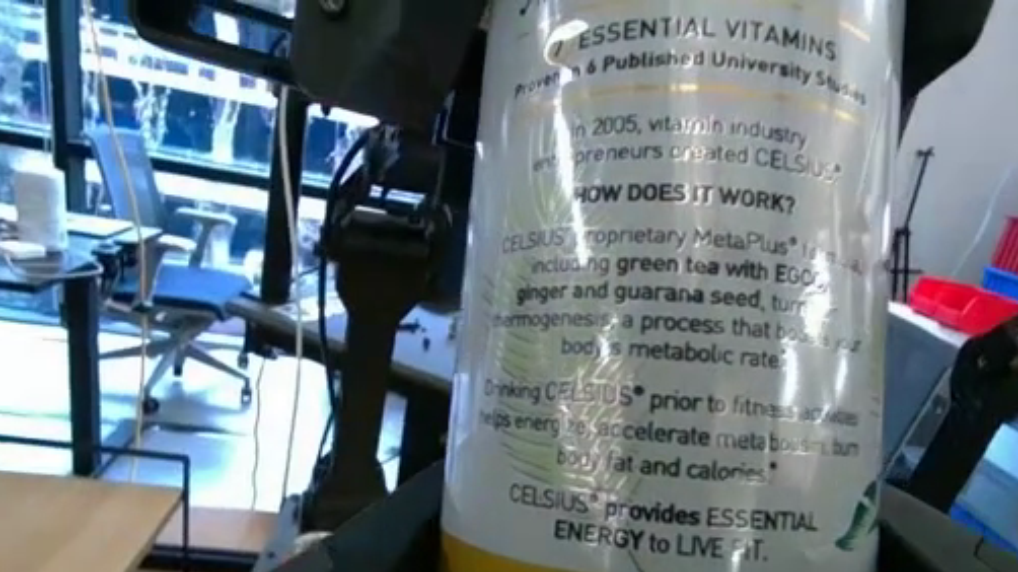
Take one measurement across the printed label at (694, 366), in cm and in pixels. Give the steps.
Actual size ~ 5.0 cm
Opposite edges: (456, 351), (883, 379)
Apparent size = sqrt((883 - 456)**2 + (379 - 351)**2) = 428 px
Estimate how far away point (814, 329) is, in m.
0.068
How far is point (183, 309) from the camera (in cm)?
260.8
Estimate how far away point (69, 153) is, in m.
2.689
